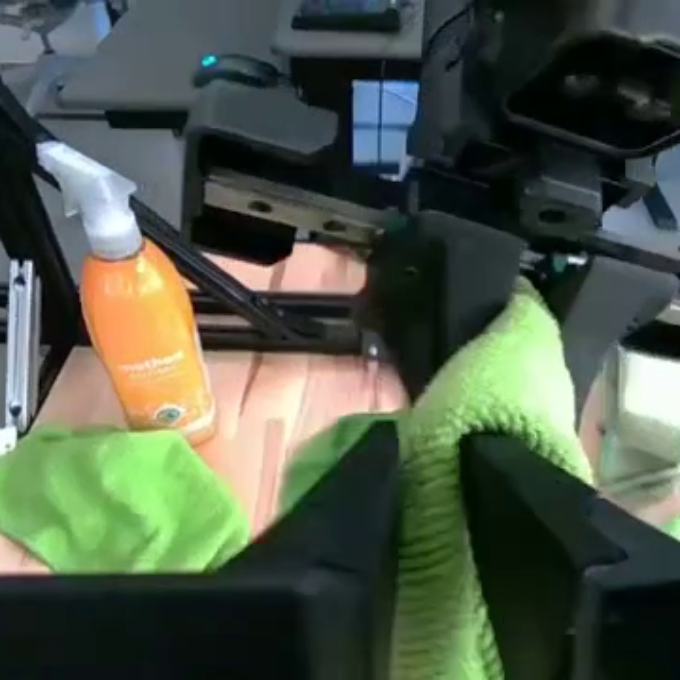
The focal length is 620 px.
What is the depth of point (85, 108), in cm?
91.4
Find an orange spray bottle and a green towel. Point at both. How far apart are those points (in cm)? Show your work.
Orange spray bottle: pixel (131, 289), depth ≈ 43.1 cm
Green towel: pixel (106, 497), depth ≈ 46.1 cm
Offset in the image plane ≈ 15.7 cm
Depth offset = 46.1 - 43.1 = 3.0 cm
Total distance = √(offset in the image plane² + depth offset²) = √(15.7² + 3.0²) = 16.0 cm
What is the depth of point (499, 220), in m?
0.15
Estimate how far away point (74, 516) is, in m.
0.46
